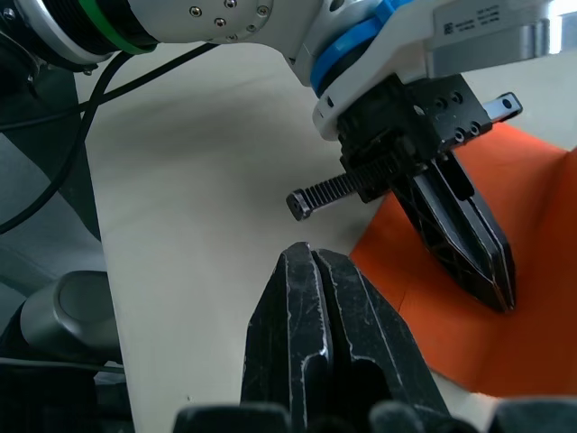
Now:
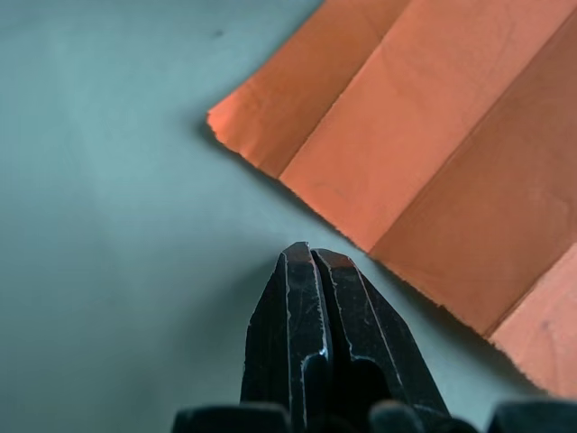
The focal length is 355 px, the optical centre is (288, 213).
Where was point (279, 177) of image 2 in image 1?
hidden
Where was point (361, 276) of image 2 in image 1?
on the gripper
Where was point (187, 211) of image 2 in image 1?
hidden
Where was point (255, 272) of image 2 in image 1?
hidden
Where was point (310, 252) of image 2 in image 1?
on the gripper
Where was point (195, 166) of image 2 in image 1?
hidden
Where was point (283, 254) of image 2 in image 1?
on the gripper
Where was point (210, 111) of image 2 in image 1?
hidden
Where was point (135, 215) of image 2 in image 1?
hidden
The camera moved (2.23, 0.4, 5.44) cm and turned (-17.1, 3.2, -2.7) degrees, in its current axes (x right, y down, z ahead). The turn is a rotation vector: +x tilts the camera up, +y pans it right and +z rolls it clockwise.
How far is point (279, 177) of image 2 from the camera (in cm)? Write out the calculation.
Match in image 1: hidden, so can't triangulate
Depth: about 11.5 cm
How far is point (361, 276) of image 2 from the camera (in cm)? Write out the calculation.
Match in image 1: it moves with the camera, so can't triangulate
Depth: about 7.8 cm
